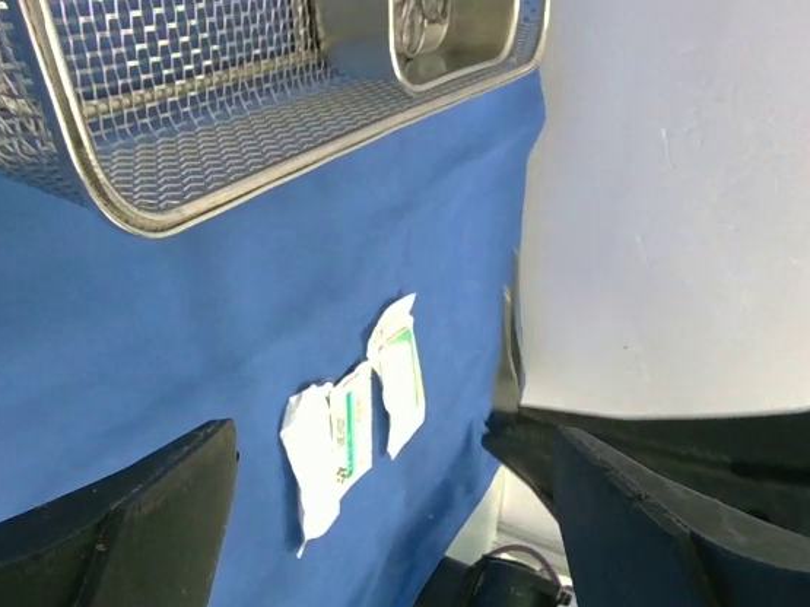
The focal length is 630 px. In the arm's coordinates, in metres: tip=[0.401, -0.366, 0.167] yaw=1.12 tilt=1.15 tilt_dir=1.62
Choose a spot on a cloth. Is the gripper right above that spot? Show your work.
Cloth: at (16, 342)
Where the gripper would land: (25, 334)
Gap right in the picture ≈ -0.003 m
Gap up in the picture ≈ -0.001 m
Picture right, in the arm's axes = (cos(yaw), sin(yaw)) = (cos(1.12), sin(1.12)) = (0.436, 0.900)
Picture up, in the arm's axes = (-sin(yaw), cos(yaw)) = (-0.900, 0.436)
Move = gap right · picture right + gap up · picture up = -0.003 · (0.436, 0.900) + (-0.001) · (-0.900, 0.436) = (0.000, -0.003) m
New position = tip + move = (0.401, -0.366) + (0.000, -0.003) = (0.401, -0.369) m
Length of the move = √(0.000² + (-0.003)²) = 0.003 m
Lined up (within 0.02 m)? 0.003 < 0.02, so yes
